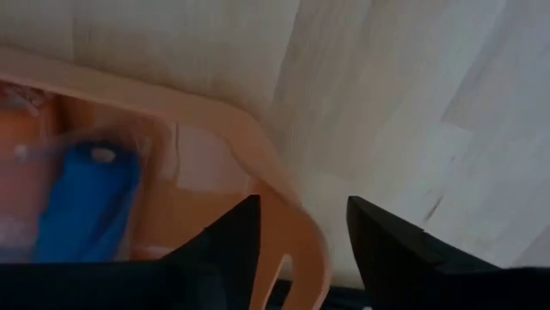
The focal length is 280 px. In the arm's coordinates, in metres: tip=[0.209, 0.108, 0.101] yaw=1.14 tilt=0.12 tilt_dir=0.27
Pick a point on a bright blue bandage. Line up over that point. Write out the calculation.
Bright blue bandage: pixel (86, 202)
Going straight down, the gripper lands at: (281, 119)
Error right in the image: about -0.121 m
Error up in the image: about -0.031 m
Image right, in the arm's axes = (cos(yaw), sin(yaw)) = (cos(1.14), sin(1.14)) = (0.418, 0.909)
Image up, in the arm's axes = (-sin(yaw), cos(yaw)) = (-0.909, 0.418)
Move = error right * image right + error up * image up = -0.121 * (0.418, 0.909) + (-0.031) * (-0.909, 0.418) = (-0.022, -0.123) m
Target = tip + move = (0.209, 0.108) + (-0.022, -0.123) = (0.187, -0.015) m
Length of the move = sqrt((-0.022)^2 + (-0.123)^2) = 0.125 m
Lined up before the move (within 0.02 m)? 0.125 >= 0.02, so no
